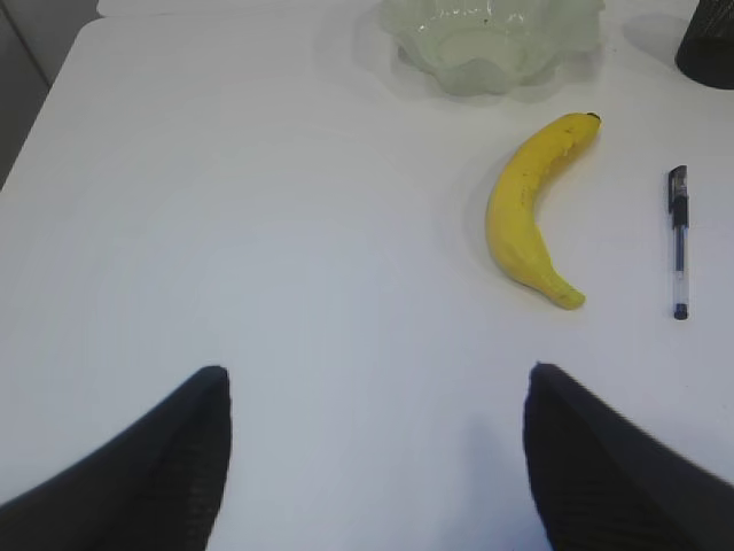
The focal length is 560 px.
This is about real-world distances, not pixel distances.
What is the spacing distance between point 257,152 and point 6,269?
0.722 feet

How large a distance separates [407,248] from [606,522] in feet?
1.183

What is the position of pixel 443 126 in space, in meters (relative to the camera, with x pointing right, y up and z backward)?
(0.071, 0.121, -0.526)

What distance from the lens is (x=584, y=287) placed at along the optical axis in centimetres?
41.4

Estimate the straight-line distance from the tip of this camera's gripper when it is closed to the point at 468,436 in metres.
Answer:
0.250

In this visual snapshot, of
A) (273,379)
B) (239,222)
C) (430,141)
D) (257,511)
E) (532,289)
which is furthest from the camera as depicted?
(430,141)

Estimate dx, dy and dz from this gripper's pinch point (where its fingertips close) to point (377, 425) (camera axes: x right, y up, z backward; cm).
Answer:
(0.4, -7.4, -23.5)

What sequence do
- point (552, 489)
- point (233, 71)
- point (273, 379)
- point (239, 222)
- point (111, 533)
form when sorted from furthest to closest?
1. point (233, 71)
2. point (239, 222)
3. point (273, 379)
4. point (552, 489)
5. point (111, 533)

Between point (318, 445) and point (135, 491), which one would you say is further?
point (318, 445)

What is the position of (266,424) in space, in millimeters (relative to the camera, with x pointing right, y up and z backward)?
(-64, -106, -359)

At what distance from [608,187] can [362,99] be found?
242 mm

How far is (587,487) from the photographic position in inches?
3.54

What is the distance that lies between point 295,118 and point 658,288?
345 mm

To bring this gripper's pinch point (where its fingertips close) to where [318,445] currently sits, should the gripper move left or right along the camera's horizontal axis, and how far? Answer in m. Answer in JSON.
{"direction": "left", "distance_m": 0.033}

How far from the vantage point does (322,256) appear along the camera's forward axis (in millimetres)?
439

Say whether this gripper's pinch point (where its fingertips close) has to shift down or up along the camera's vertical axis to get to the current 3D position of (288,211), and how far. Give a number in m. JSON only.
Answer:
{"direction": "up", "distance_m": 0.069}

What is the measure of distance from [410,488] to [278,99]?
15.18 inches

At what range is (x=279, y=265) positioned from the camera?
43.5 cm

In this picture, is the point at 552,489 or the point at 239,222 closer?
the point at 552,489

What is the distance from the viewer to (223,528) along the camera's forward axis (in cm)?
32.3

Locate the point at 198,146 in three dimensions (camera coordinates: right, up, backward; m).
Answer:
(-0.155, 0.101, -0.520)

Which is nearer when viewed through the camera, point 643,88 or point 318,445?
point 318,445

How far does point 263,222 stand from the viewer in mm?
462

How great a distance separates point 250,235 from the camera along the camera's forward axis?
1.490 feet

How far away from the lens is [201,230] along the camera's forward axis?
459 mm

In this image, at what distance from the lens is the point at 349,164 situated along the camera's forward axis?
500mm

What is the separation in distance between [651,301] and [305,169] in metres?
0.294
